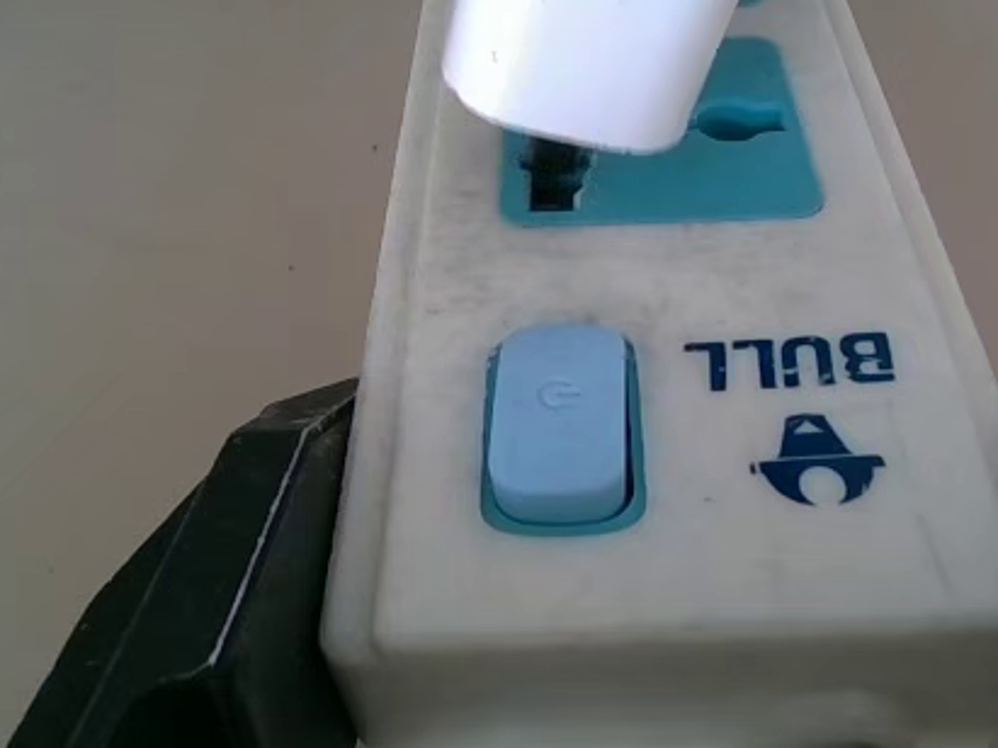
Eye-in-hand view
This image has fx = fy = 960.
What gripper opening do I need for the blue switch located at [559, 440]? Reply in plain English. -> Best guess: 0.4 inches.
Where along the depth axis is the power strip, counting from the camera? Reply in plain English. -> I'd say 2.8 inches.
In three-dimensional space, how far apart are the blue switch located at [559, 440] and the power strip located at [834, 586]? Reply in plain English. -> Roughly 0.9 inches.
